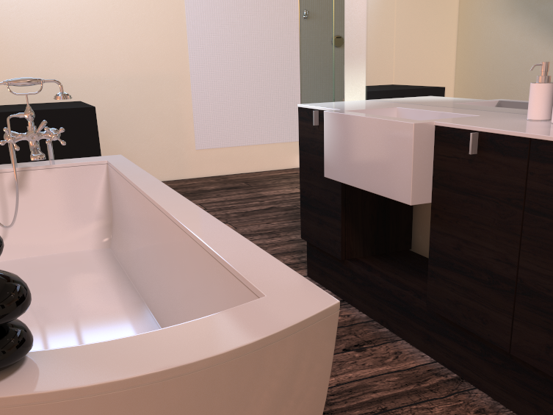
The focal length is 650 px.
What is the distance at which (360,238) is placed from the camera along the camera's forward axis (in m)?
2.84

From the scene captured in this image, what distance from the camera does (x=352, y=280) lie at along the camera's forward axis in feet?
9.23

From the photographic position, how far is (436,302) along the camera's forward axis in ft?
7.27

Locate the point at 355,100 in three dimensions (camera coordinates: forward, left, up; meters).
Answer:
(3.12, -0.37, 0.50)

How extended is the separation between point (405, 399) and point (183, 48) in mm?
4392

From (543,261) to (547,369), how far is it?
12.0 inches

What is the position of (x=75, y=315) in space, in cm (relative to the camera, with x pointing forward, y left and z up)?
(205, 64, -34)

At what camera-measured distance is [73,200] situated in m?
2.78

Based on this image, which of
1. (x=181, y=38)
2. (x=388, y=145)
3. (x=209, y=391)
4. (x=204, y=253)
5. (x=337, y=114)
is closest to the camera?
(x=209, y=391)

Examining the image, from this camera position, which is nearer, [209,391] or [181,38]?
[209,391]

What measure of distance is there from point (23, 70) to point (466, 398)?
4.52 metres

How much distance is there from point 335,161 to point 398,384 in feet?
2.96

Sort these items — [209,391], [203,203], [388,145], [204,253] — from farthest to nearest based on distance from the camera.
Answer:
[203,203] → [388,145] → [204,253] → [209,391]

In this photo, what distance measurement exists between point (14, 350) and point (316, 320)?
47cm

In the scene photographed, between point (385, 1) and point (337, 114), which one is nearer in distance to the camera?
point (337, 114)

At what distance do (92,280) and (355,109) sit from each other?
123 cm

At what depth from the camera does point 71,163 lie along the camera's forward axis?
2.78 metres

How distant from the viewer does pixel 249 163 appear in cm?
624

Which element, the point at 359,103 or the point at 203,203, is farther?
the point at 203,203

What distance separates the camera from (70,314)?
206cm

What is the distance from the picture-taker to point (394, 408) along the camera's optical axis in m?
2.02

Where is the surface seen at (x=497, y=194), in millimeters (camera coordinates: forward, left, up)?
(1873, -631, 37)

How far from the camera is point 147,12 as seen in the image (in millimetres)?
5603
